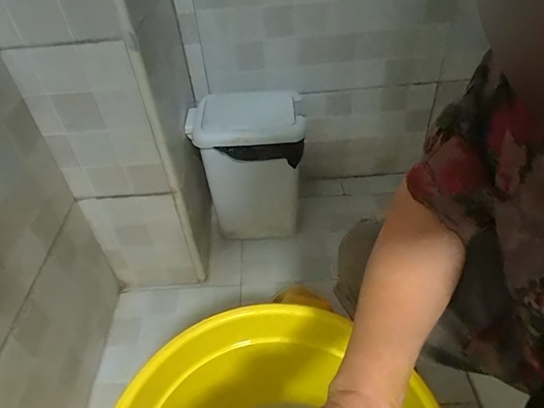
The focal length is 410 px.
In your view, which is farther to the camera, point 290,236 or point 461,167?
point 290,236

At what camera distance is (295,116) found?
0.873 metres

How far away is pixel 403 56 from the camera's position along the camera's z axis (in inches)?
39.08

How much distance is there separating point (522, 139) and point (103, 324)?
86.6cm

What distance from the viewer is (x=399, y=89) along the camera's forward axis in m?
1.046

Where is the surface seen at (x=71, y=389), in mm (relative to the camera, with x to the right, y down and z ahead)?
(-367, 339, 741)

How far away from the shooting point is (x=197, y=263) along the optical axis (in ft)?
3.169

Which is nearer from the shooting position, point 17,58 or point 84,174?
point 17,58

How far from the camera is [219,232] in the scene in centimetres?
114.5

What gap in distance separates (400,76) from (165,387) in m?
0.880

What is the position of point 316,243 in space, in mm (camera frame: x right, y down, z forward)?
(116, 103, 1059)

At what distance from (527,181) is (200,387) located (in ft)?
1.599

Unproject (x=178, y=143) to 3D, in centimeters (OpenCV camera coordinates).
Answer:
(-20.2, -12.9, 87.1)

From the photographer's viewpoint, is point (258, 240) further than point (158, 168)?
Yes

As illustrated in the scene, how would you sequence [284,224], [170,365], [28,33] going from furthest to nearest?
[284,224], [28,33], [170,365]

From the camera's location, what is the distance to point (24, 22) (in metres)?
0.681

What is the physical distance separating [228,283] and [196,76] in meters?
0.517

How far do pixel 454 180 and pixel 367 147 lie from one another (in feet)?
2.645

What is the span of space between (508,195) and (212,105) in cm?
75.4

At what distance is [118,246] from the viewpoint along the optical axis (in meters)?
0.873

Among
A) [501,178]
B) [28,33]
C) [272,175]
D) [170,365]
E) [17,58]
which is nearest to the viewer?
[501,178]

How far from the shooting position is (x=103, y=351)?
2.799 ft

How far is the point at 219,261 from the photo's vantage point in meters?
0.989
